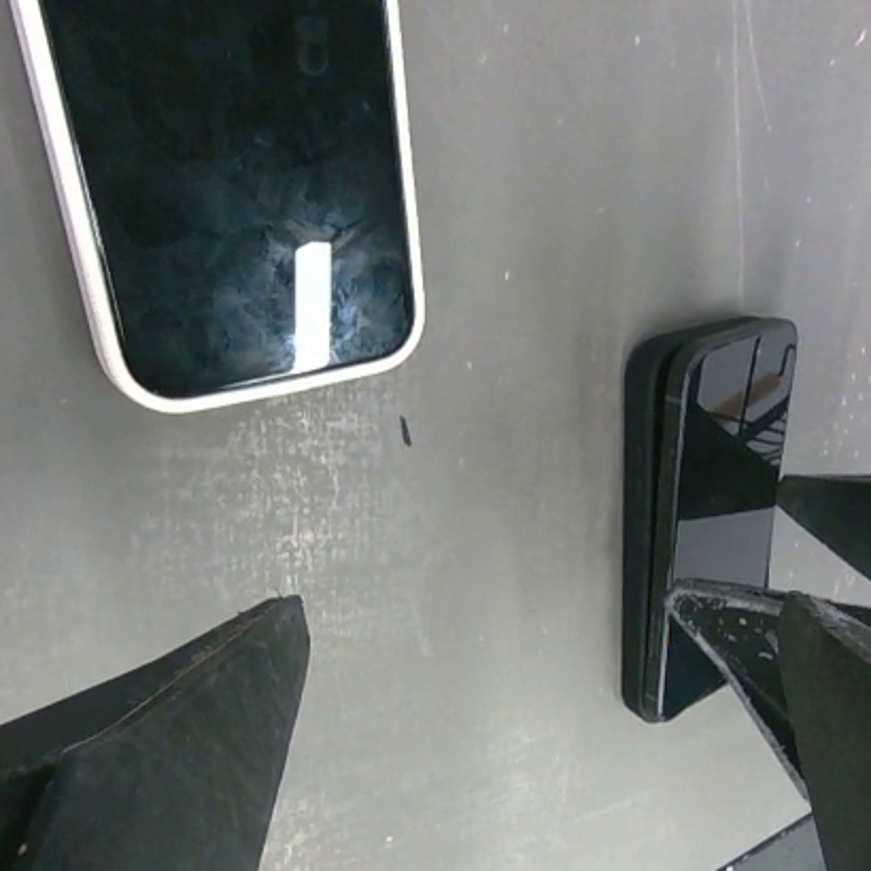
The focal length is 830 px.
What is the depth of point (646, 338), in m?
0.278
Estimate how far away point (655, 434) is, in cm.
27.8
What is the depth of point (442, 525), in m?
0.246
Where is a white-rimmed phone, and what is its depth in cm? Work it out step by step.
Pixel: (236, 192)
Edge pixels: (62, 210), (414, 178)
Span in the image = sqrt((414 - 62)**2 + (210 - 178)**2) = 353 px
Real span ~ 7.6 cm
Depth = focal length * real span / span in the image = 830 * 7.6 / 353 = 17.9 cm
